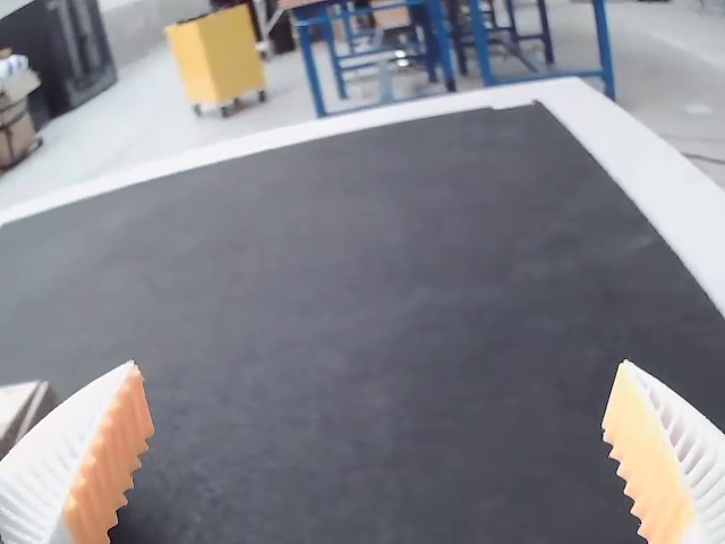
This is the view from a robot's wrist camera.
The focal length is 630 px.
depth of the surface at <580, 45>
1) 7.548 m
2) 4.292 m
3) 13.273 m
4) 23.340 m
2) 4.292 m
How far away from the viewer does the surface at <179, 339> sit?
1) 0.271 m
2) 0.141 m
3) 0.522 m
3) 0.522 m
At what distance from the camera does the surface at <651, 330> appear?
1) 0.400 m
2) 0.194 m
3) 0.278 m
1) 0.400 m
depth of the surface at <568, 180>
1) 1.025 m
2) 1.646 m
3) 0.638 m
3) 0.638 m
